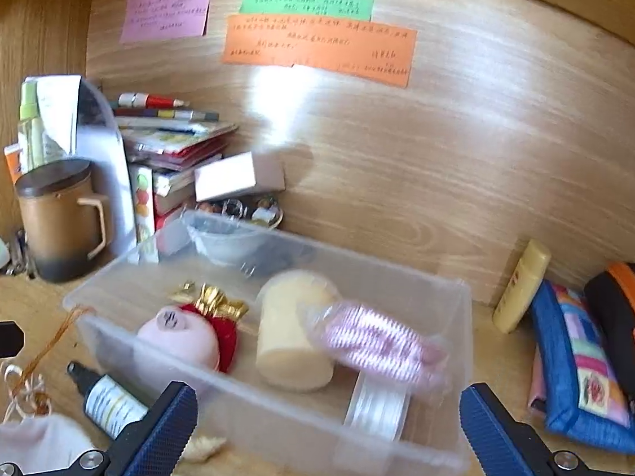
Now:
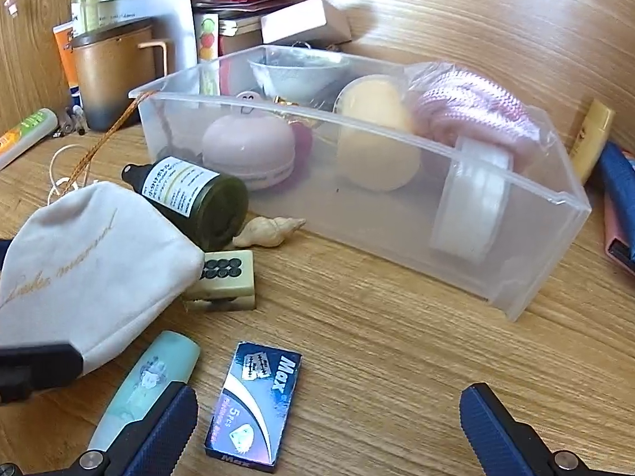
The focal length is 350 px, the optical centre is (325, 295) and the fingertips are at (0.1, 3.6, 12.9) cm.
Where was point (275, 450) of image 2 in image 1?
out of view
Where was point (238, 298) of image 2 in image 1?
out of view
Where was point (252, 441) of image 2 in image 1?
out of view
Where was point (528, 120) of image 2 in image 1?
[422, 368]
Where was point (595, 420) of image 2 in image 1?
out of view
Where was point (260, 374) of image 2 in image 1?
out of view
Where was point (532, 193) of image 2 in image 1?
[412, 457]
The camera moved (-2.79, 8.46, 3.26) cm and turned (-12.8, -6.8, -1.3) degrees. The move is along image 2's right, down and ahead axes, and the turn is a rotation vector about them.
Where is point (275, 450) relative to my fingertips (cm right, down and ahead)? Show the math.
Same point in image 1: out of view, so can't triangulate
Depth ≈ 11.7 cm
Right of the camera ≈ -1.8 cm
Down from the camera ≈ 5.6 cm
Offset = (right, down, depth) - fingertips = (-1.8, 5.6, 11.7) - (0.1, 3.6, 12.9) = (-1.9, 2.0, -1.2) cm
Between the fingers? maybe
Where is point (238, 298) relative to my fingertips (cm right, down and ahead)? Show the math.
Same point in image 1: out of view, so can't triangulate
Depth ≈ 15.6 cm
Right of the camera = (x - centre x) * depth / focal length = (238 - 325) * 15.6 / 350 = -3.9 cm
Down from the camera = (y - centre y) * depth / focal length = (298 - 295) * 15.6 / 350 = 0.1 cm
Offset = (right, down, depth) - fingertips = (-3.9, 0.1, 15.6) - (0.1, 3.6, 12.9) = (-4.0, -3.5, 2.7) cm
Between the fingers? no
